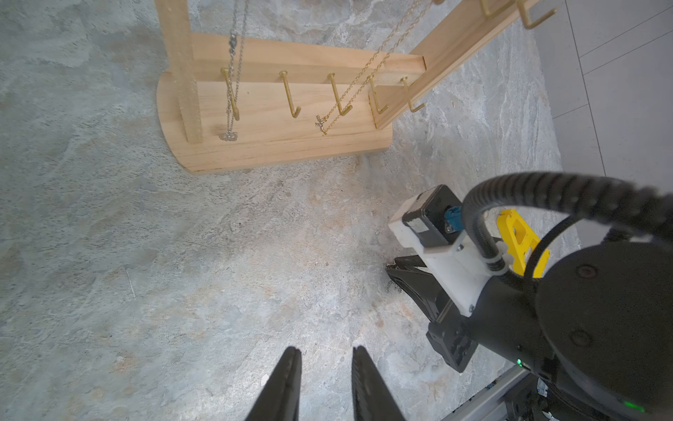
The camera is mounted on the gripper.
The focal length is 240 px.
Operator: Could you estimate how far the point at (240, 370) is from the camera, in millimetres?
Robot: Looks like 206 mm.
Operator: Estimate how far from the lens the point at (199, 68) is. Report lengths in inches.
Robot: 5.6 in or so.
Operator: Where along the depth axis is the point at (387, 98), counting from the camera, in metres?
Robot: It's 0.262 m away.
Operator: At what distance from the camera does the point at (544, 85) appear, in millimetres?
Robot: 527 mm or so.
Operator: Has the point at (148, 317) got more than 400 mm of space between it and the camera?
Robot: no
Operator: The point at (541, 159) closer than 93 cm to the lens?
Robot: yes
